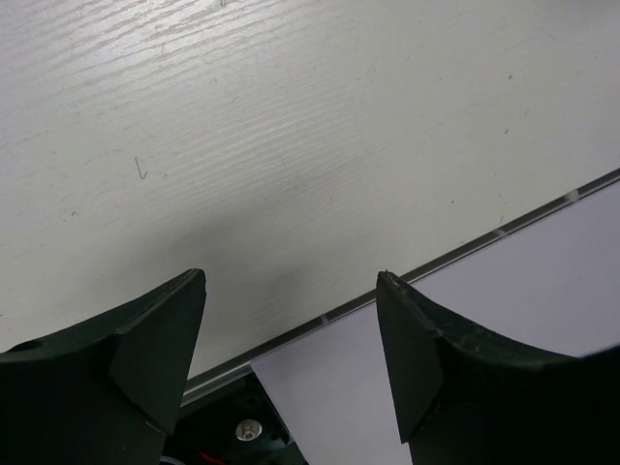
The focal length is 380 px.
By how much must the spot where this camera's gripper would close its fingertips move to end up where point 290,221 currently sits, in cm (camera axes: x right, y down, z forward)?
(-0.3, -2.6, 9.6)

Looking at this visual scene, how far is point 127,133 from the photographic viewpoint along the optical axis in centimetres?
20.8

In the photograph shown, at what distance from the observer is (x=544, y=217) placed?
290 millimetres

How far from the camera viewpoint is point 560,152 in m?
0.28

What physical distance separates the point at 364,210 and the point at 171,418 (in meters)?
0.18

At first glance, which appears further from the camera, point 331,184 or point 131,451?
point 331,184

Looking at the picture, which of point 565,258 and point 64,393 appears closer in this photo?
point 64,393

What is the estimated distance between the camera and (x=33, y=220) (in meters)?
0.21

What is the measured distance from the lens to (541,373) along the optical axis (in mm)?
46

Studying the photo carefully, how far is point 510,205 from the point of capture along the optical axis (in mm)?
280

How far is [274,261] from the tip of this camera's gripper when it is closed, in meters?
0.10

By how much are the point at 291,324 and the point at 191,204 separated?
108mm

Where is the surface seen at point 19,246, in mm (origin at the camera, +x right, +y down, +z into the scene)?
(-161, 6, 214)

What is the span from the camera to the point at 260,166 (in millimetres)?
230

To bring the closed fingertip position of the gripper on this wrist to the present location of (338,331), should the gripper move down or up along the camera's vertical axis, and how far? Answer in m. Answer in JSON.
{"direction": "down", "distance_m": 0.053}

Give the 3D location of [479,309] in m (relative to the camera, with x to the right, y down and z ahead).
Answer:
(0.140, 0.058, 0.300)

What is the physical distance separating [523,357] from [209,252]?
0.655 feet

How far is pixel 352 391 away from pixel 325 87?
8.79 inches

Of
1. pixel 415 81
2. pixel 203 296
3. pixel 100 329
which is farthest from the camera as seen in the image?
pixel 415 81

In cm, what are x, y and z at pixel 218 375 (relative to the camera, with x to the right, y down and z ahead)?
(-6.0, 9.8, 26.8)

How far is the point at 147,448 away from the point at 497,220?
0.27 meters

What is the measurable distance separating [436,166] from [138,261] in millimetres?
203

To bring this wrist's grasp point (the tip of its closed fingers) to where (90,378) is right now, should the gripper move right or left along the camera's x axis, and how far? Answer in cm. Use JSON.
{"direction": "left", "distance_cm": 3.5}

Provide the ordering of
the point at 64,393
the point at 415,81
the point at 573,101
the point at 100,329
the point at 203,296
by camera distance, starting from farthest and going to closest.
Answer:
the point at 573,101
the point at 415,81
the point at 203,296
the point at 100,329
the point at 64,393

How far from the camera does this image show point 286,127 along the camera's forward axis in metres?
0.23

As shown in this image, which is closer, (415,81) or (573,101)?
(415,81)

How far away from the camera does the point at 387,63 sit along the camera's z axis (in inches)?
8.98
